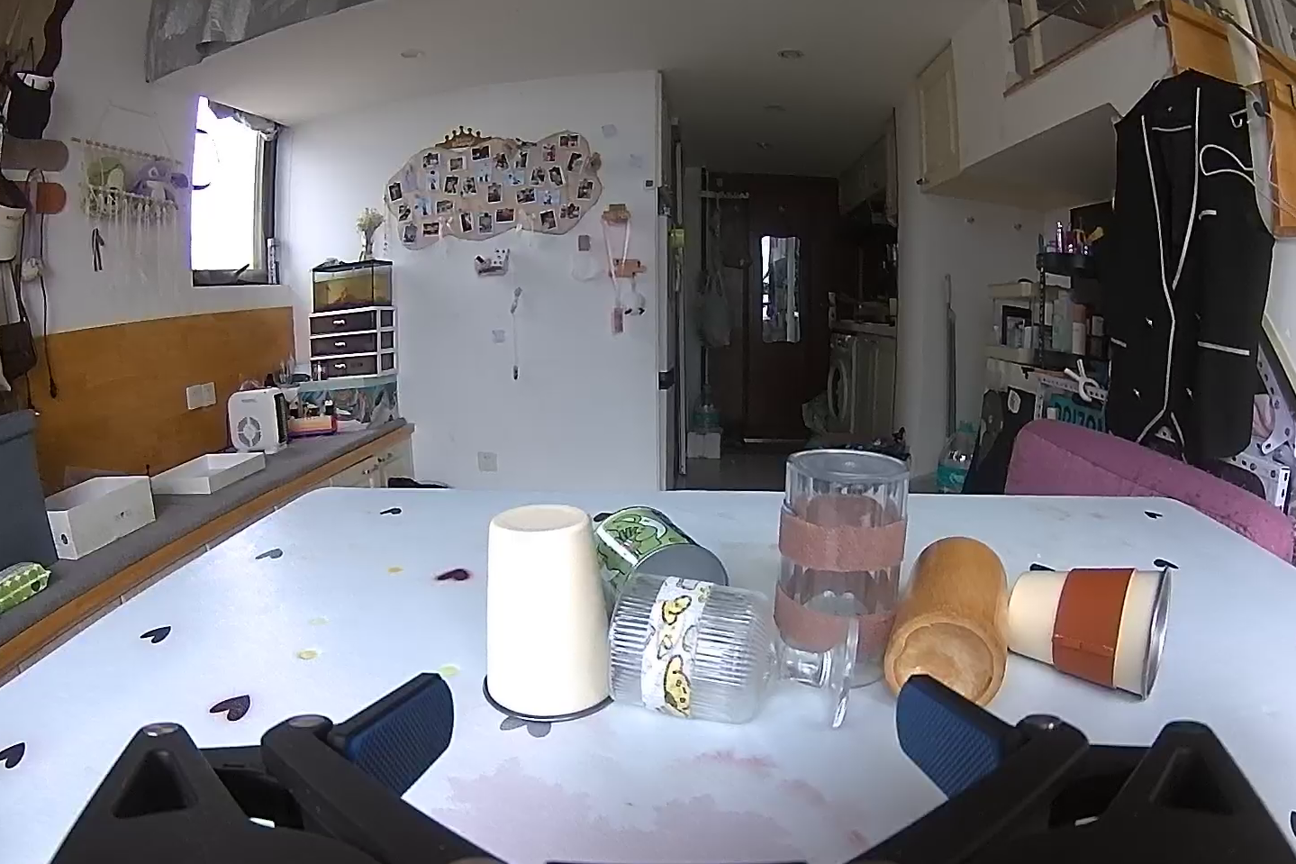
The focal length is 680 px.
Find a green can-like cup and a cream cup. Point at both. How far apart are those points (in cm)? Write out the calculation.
Green can-like cup: at (654, 550), depth ≈ 40.8 cm
Cream cup: at (547, 608), depth ≈ 33.8 cm
Offset across the image ≈ 5.9 cm
Depth offset = 40.8 − 33.8 = 7.0 cm
Total distance = √(offset across the image² + depth offset²) = √(5.9² + 7.0²) = 9.2 cm
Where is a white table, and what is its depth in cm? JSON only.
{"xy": [225, 586], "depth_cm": 49.8}
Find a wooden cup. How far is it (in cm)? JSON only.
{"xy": [951, 618], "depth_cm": 32.4}
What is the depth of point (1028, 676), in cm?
37.7
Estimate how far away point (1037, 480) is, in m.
1.173
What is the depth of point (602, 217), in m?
2.400
